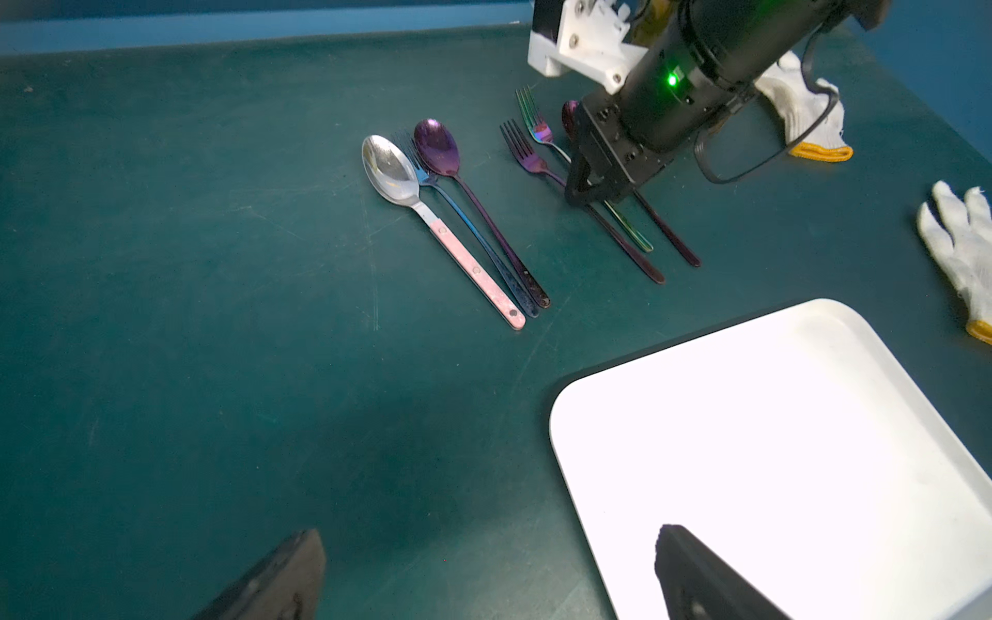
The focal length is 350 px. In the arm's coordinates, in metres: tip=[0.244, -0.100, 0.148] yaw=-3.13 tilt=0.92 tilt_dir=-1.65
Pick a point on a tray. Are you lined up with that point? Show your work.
Tray: pixel (752, 429)
Spot straight below the gripper: (465, 515)
Error right in the picture ≈ 0.217 m
Error up in the picture ≈ 0.053 m
Picture right, in the arm's axes = (cos(yaw), sin(yaw)) = (cos(-3.13), sin(-3.13)) = (-1.000, -0.012)
Picture up, in the arm's axes = (-sin(yaw), cos(yaw)) = (0.012, -1.000)
Move = error right × picture right + error up × picture up = 0.217 × (-1.000, -0.012) + 0.053 × (0.012, -1.000) = (-0.216, -0.056) m
Target = tip + move = (0.244, -0.100) + (-0.216, -0.056) = (0.028, -0.156) m
Distance to move = √((-0.216)² + (-0.056)²) = 0.223 m
Lined up (within 0.02 m)? 0.223 ≥ 0.02, so no
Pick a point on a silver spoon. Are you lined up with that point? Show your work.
Silver spoon: pixel (388, 169)
Spot straight below the gripper: (465, 515)
Error right in the picture ≈ -0.076 m
Error up in the picture ≈ 0.257 m
Picture right, in the arm's axes = (cos(yaw), sin(yaw)) = (cos(-3.13), sin(-3.13)) = (-1.000, -0.012)
Picture up, in the arm's axes = (-sin(yaw), cos(yaw)) = (0.012, -1.000)
Move = error right × picture right + error up × picture up = -0.076 × (-1.000, -0.012) + 0.257 × (0.012, -1.000) = (0.079, -0.256) m
Target = tip + move = (0.244, -0.100) + (0.079, -0.256) = (0.323, -0.356) m
Distance to move = √(0.079² + (-0.256)²) = 0.268 m
Lined up (within 0.02 m)? 0.268 ≥ 0.02, so no
